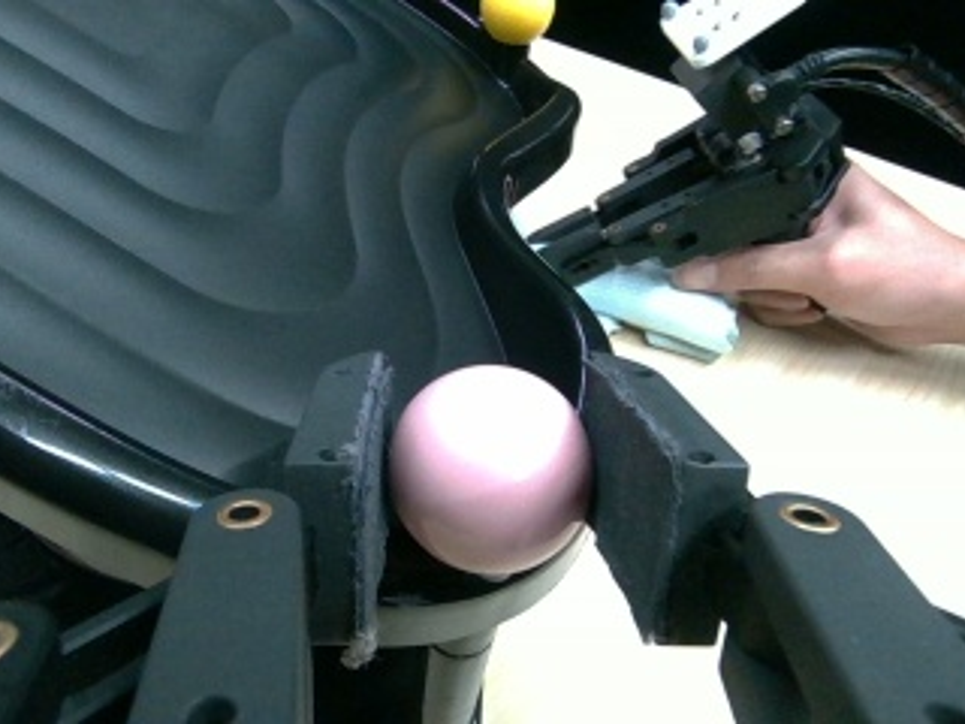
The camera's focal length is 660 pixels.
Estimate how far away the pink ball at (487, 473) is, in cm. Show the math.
Real span ≈ 2.8 cm
Endpoints: (390, 473), (589, 473)
Span in pixels = 589 - 390 = 199 px
Distance from the camera = focal length · real span / span in pixels = 660 · 2.8 / 199 = 9.3 cm
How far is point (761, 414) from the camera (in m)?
0.297
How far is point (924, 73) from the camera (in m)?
0.239
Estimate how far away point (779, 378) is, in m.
0.315
